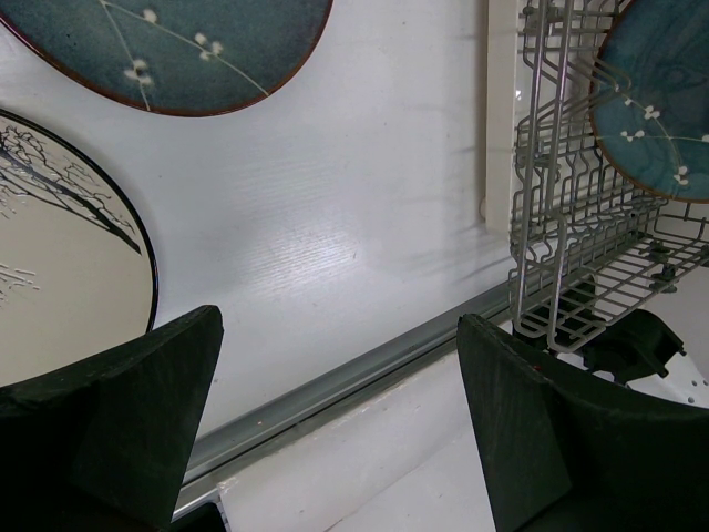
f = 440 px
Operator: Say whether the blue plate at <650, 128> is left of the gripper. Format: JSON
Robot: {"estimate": false}
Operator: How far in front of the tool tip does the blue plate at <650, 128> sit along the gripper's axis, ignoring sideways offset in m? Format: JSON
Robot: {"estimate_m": 0.299}
